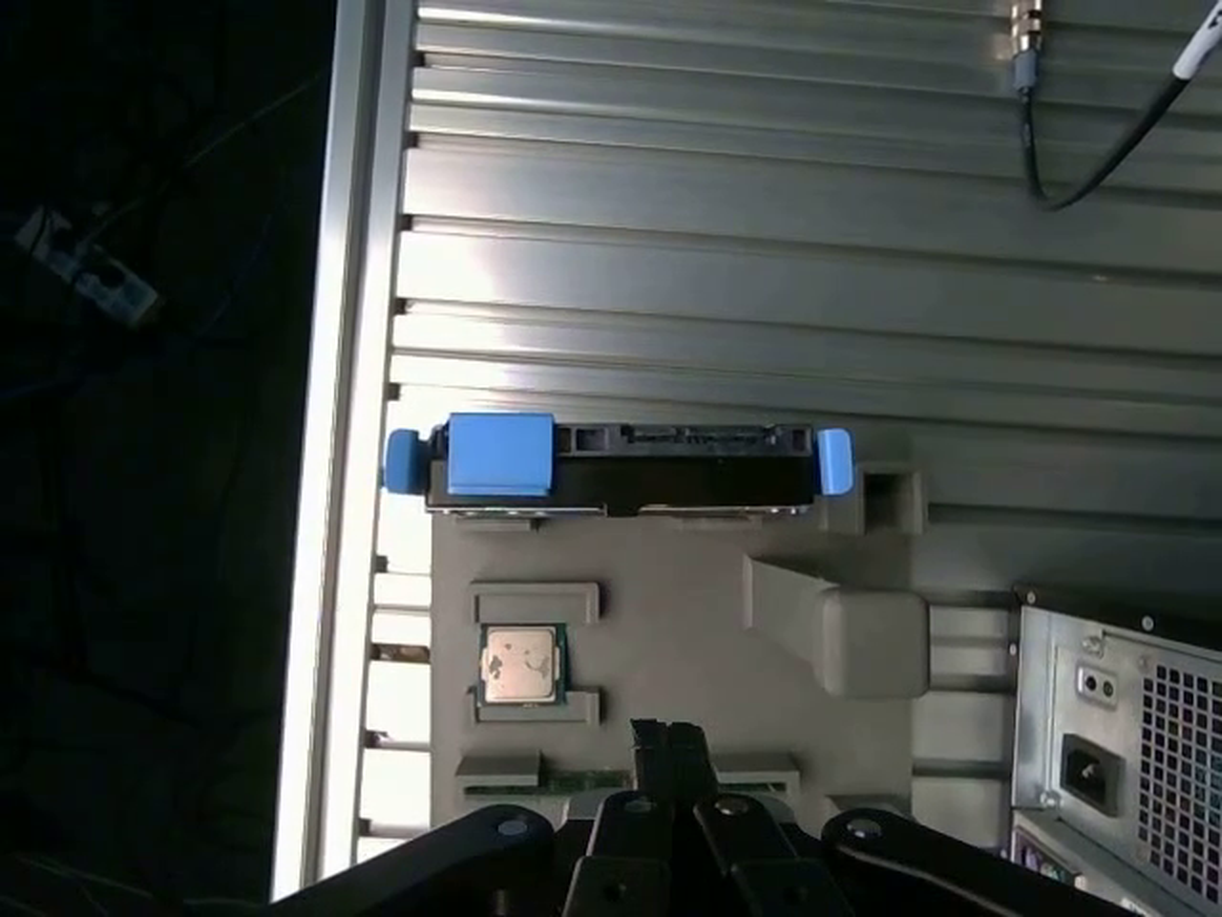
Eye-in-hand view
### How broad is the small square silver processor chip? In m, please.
0.033

